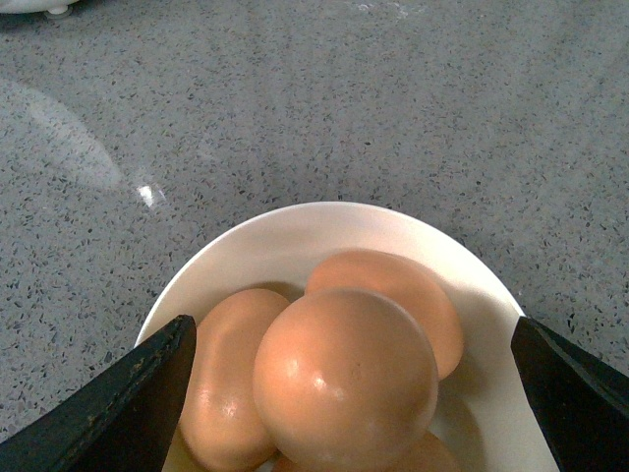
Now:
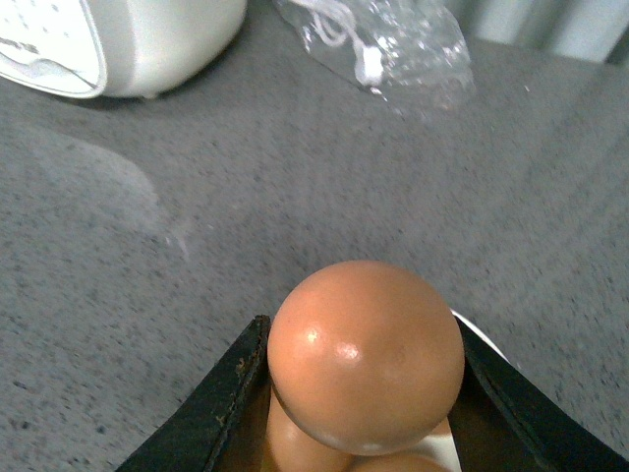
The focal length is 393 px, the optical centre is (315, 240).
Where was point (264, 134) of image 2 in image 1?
[201, 45]
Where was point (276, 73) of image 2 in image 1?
out of view
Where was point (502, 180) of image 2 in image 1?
[494, 75]
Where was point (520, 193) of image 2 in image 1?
[517, 88]
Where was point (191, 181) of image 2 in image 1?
[110, 107]
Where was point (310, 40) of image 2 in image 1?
out of view
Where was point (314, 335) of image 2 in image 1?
moved
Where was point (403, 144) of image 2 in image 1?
[371, 42]
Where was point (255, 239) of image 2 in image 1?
[187, 168]
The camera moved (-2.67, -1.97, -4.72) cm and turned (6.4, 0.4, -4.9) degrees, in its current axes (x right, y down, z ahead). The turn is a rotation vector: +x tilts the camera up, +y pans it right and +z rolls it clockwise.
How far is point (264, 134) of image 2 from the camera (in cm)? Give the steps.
Match in image 1: (201, 45)
Lens distortion: small
Corrected for the turn = (201, 45) rotated by (-6.4, -0.4, 4.9) degrees = (218, 88)
Parallax in x = 218 - 264 = -46 px
Pixels from centre = 218 - 315 = -97 px
Depth = (focal length * move right - pixels from centre * move ahead) / parallax = (393 * (-2.67) - (-97) * (-4.72)) / (-46) = (-1049.31 - 457.84) / (-46) = -1507.15 / (-46) = 32.8 cm
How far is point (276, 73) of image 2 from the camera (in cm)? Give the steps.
Match in image 1: out of view, so can't triangulate
Depth by eye ~ 37.4 cm
